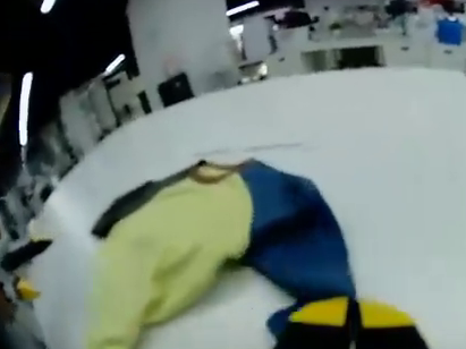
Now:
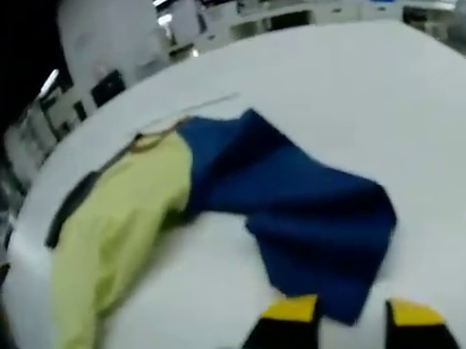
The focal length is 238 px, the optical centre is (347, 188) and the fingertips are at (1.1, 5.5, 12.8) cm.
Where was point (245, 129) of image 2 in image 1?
[304, 194]
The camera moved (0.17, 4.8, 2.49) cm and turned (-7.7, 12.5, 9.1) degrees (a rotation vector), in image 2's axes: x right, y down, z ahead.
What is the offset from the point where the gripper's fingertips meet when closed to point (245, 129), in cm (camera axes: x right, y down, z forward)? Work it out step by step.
Same point in image 1: (304, 194)
Lens distortion: too large to triangulate
Depth: about 19.3 cm
Right of the camera: about -9.1 cm
Down from the camera: about -5.2 cm
Offset = (right, down, depth) - fingertips = (-9.1, -5.2, 19.3) - (1.1, 5.5, 12.8) = (-10.2, -10.7, 6.5) cm
Between the fingers? no
